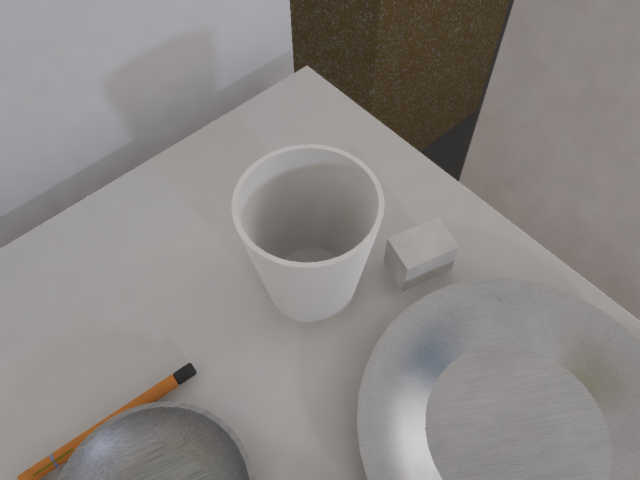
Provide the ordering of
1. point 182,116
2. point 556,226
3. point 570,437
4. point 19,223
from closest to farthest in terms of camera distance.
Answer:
1. point 570,437
2. point 19,223
3. point 182,116
4. point 556,226

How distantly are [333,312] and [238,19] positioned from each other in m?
0.25

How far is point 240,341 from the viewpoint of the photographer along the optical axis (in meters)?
0.36

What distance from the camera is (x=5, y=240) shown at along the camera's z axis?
1.454 feet

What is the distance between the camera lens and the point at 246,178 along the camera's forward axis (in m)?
0.32

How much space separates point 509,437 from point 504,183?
2.163ft

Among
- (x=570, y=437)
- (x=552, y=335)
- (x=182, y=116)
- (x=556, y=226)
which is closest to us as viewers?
(x=570, y=437)

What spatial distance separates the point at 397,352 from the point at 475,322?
0.179 ft

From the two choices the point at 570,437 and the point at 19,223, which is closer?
the point at 570,437

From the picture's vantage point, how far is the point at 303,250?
39.2 centimetres

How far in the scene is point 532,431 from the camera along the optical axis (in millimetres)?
325

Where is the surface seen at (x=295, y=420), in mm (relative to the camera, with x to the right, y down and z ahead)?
(-14, 105, 334)

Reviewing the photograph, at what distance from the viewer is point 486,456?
1.044ft

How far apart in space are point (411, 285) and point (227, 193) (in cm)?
15.1

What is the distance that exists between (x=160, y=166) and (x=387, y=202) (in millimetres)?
175

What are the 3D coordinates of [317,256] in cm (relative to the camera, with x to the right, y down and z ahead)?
(-0.2, 1.1, 39.0)

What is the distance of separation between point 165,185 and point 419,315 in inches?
8.33

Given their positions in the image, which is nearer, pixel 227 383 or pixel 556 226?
pixel 227 383

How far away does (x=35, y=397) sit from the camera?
1.125 feet

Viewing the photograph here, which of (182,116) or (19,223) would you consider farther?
(182,116)

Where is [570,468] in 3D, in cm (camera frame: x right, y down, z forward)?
(13.7, 12.5, 31.4)

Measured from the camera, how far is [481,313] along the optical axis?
357 millimetres

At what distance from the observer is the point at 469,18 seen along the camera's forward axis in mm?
1358
